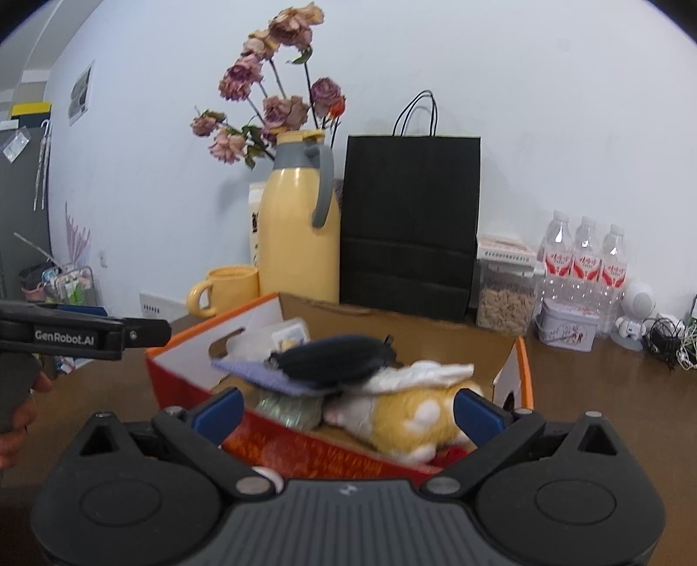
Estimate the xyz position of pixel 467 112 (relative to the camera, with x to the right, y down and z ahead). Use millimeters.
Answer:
(234, -404, 525)

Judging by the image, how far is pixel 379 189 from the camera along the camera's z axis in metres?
0.555

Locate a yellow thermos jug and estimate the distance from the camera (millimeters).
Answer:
[301,235], 479 millimeters

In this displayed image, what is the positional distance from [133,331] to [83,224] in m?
1.813

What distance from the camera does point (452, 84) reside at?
20.16 inches

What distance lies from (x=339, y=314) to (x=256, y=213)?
0.303 meters

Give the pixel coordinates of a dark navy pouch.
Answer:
[336,359]

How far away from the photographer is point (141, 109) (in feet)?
2.873

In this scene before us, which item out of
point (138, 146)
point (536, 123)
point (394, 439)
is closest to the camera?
point (394, 439)

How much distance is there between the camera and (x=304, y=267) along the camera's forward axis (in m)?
0.498

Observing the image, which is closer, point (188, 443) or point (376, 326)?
point (188, 443)

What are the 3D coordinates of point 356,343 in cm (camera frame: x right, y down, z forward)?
(0.4, 1.9, 21.0)

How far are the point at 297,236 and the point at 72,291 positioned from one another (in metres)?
1.466

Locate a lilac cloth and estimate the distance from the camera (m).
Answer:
(257, 372), 0.245 m

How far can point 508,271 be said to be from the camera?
46.8cm

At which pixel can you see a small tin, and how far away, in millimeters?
(566,331), 454 millimeters

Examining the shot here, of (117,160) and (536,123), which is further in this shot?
(117,160)

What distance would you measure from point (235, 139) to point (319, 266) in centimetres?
30.1

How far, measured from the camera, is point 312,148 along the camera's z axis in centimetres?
43.5

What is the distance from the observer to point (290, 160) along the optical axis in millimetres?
462

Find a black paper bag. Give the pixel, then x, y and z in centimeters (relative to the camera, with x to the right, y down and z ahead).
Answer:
(410,222), at (10.5, -16.1, 54.6)

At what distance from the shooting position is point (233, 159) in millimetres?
541
